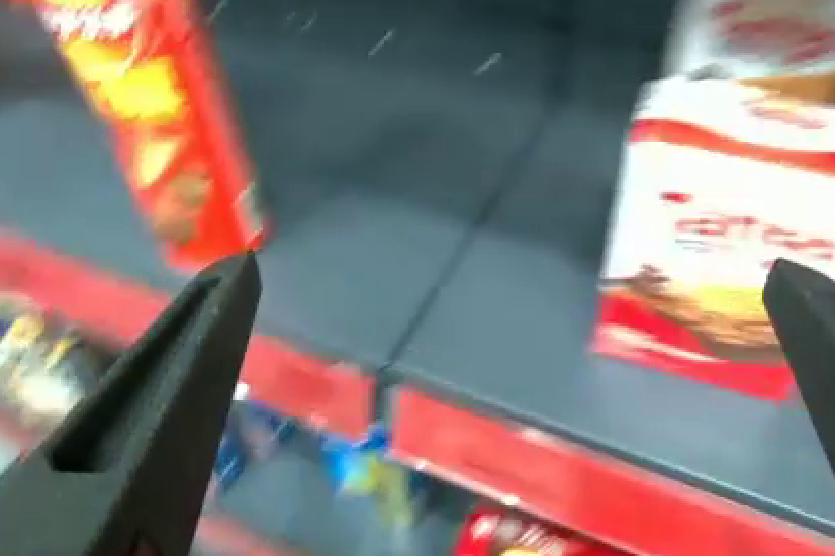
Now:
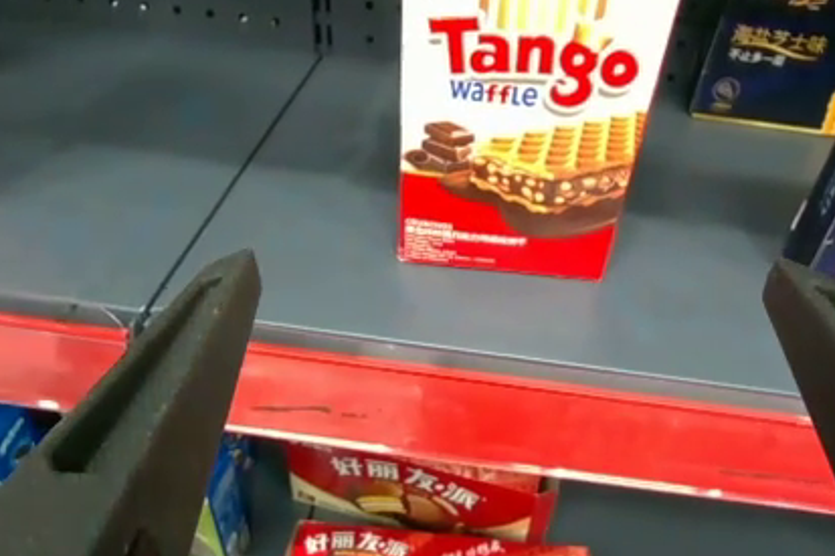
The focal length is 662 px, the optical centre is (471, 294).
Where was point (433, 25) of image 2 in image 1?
[655, 195]
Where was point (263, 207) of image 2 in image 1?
[486, 276]
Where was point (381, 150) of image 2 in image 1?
[593, 224]
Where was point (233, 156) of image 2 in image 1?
[466, 211]
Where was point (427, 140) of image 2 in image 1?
[635, 272]
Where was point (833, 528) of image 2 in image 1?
out of view
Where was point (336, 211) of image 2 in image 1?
[547, 288]
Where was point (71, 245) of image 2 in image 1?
[338, 294]
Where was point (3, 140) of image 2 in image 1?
[292, 183]
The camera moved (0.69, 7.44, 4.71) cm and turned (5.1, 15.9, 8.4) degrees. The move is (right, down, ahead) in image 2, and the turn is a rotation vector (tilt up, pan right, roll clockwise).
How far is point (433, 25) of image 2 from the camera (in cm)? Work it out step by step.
In image 1: (655, 195)
Lens distortion: small
Without the rotation = (655, 195) rotated by (-5.1, -15.9, -8.4) degrees = (455, 246)
Shift in y = 246 - 25 = 221 px
Pixels from centre = 246 - 294 = -48 px
Depth = (focal length × move down - pixels from centre × move ahead) / shift = (662 × 7.44 - (-48) × 4.71) / 221 = (4925.28 - (-226.08)) / 221 = 5151.36 / 221 = 23.3 cm
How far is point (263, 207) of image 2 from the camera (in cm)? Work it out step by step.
In image 1: (486, 276)
Lens distortion: small
Without the rotation = (486, 276) rotated by (-5.1, -15.9, -8.4) degrees = (300, 347)
Shift in y = 347 - 207 = 140 px
Pixels from centre = 347 - 294 = 53 px
Depth = (focal length × move down - pixels from centre × move ahead) / shift = (662 × 7.44 - 53 × 4.71) / 140 = (4925.28 - 249.63) / 140 = 4675.65 / 140 = 33.4 cm
